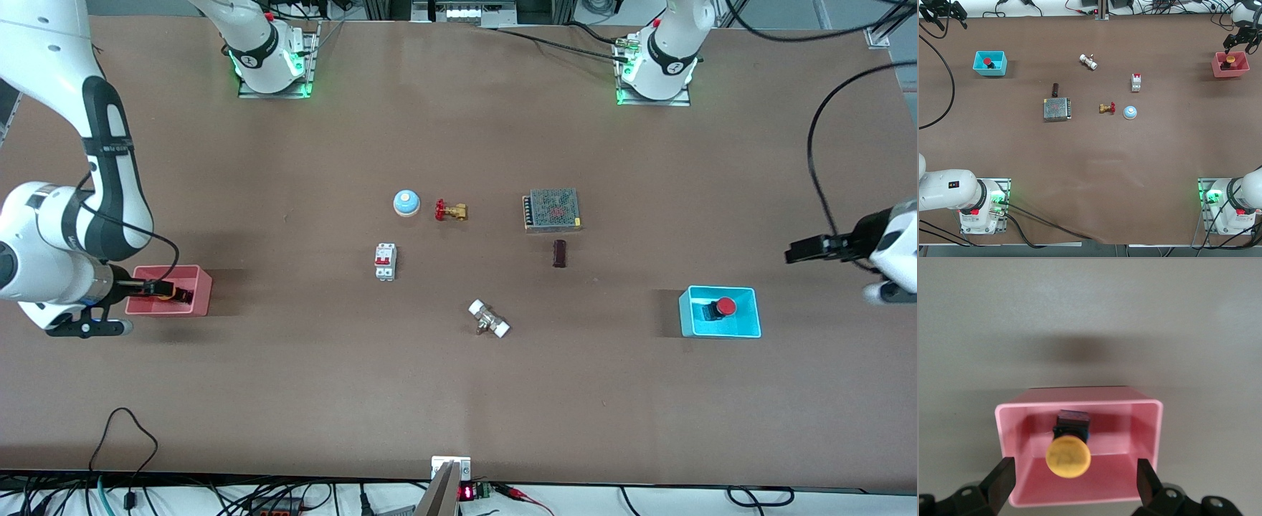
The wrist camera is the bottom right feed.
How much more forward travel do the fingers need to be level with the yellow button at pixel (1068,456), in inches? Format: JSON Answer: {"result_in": 0.5}
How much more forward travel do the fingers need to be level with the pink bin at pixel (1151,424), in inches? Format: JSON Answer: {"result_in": 1.5}
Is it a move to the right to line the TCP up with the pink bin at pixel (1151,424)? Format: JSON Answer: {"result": true}
